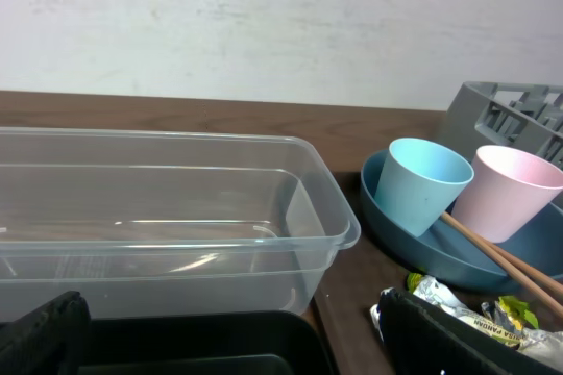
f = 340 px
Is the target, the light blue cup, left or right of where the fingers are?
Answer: right
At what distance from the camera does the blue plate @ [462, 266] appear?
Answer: about 27.7 centimetres
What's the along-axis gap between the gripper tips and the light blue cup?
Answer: about 20.5 centimetres
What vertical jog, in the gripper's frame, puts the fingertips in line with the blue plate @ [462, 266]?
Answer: 10.7 centimetres down
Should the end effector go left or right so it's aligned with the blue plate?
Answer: right
